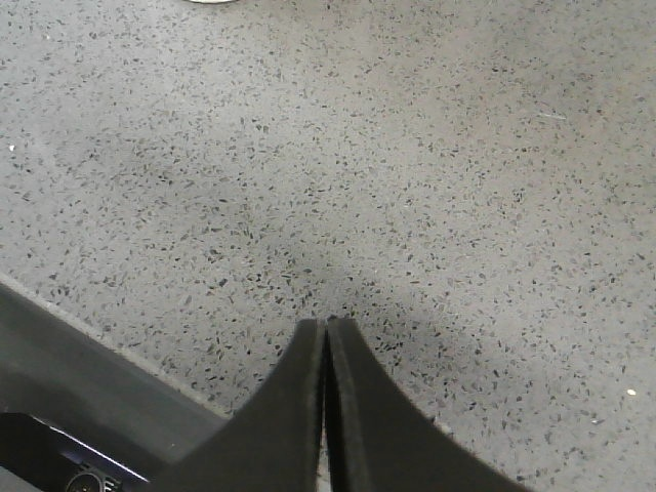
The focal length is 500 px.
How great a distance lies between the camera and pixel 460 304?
214mm

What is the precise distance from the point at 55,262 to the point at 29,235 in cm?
1.7

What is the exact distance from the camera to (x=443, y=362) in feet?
0.66

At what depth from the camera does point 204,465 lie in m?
0.06

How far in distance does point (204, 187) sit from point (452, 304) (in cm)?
12.0

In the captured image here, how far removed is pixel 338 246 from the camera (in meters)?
0.22

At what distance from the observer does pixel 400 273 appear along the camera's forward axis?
217 millimetres

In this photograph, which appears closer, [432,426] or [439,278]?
[432,426]

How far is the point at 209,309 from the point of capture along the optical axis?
0.20 m

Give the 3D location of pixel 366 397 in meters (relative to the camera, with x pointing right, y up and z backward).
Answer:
(0.007, -0.026, -0.080)

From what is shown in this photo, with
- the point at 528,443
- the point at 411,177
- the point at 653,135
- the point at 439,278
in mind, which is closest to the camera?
the point at 528,443

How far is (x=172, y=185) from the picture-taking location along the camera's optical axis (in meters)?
0.22

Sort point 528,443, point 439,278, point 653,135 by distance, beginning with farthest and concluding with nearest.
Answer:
point 653,135 → point 439,278 → point 528,443

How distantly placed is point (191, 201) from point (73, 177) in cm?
5.1

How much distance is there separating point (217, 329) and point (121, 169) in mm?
85

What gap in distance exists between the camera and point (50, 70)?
0.24 meters

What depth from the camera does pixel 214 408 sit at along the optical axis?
0.19 m

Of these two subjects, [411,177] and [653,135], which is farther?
[653,135]

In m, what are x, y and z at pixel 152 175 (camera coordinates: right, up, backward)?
(-0.076, 0.026, -0.225)

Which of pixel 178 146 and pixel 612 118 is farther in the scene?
pixel 612 118

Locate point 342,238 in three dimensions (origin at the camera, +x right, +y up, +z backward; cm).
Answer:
(0.8, -0.2, -22.2)

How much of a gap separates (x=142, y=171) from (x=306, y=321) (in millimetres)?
146
